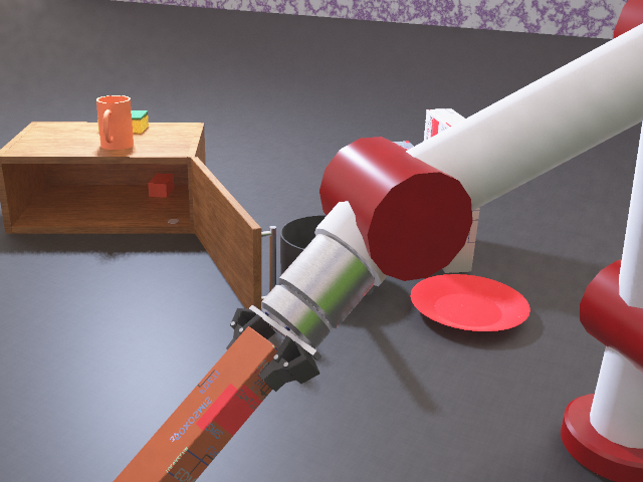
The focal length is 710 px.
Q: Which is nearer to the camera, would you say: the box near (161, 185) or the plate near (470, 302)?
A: Closer: the plate
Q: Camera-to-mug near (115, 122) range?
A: I'd say 1.42 metres.
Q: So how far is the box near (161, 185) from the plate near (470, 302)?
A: approx 0.77 metres
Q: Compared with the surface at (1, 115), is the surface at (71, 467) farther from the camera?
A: No
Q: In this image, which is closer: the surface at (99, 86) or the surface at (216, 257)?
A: The surface at (216, 257), I think.
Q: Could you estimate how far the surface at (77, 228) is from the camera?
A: Looks like 1.46 metres.
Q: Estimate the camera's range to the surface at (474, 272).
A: Looks like 1.36 metres.
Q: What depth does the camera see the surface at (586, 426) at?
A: Roughly 0.90 metres.
